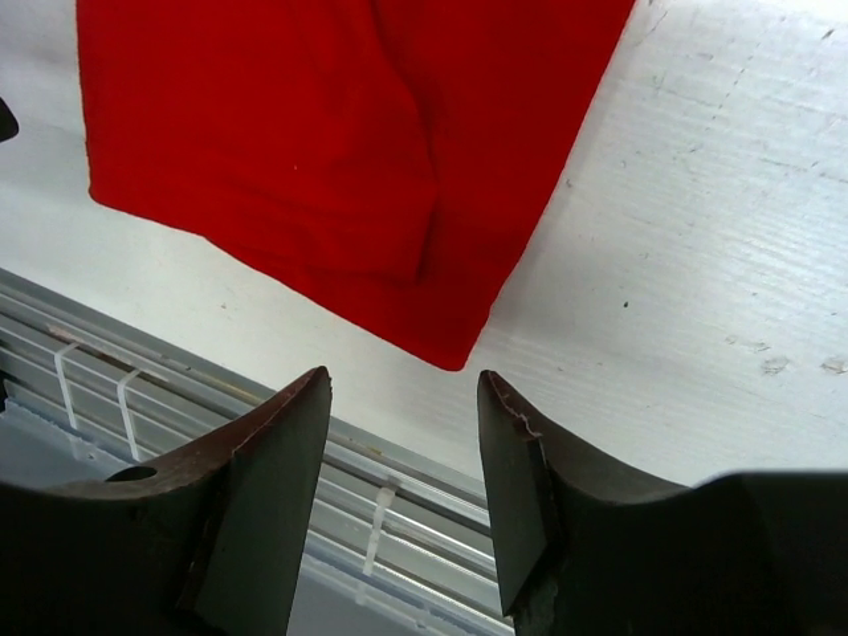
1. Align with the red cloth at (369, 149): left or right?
left
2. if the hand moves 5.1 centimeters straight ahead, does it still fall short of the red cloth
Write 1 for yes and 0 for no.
1
